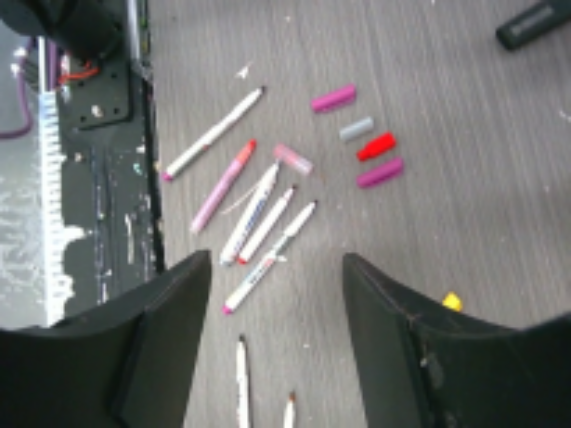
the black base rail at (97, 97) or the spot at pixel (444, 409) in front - The spot at pixel (444, 409).
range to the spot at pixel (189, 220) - 34.3 cm.
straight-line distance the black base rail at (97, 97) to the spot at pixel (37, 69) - 10.4 cm.
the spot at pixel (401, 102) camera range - 31.6 cm.
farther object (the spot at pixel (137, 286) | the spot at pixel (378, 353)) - The spot at pixel (137, 286).
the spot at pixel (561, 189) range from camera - 28.3 cm.
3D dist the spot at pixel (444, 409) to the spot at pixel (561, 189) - 30.1 cm.
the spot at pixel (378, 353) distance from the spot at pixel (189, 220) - 27.5 cm.
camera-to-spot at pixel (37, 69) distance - 40.3 cm.
